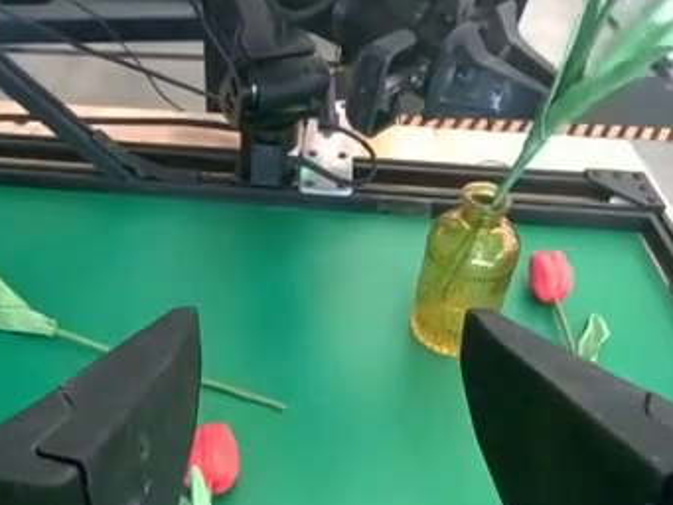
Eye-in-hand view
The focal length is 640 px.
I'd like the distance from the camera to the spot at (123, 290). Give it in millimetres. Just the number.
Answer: 513
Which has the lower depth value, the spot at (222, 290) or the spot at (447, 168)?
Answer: spot at (222, 290)
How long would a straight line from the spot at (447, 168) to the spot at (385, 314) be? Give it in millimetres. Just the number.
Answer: 209
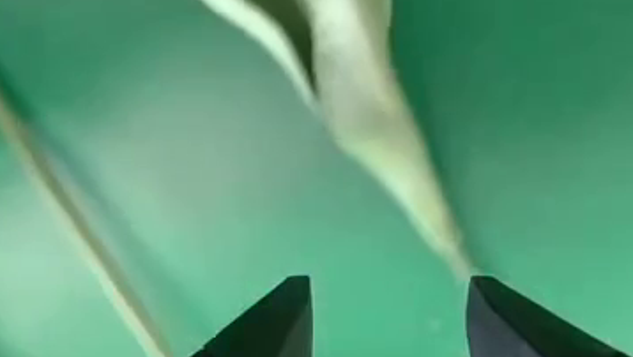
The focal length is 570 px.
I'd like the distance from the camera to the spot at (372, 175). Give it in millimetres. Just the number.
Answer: 141
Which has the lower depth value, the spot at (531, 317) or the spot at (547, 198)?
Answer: spot at (531, 317)
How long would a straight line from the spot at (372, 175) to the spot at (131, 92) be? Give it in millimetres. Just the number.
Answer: 62
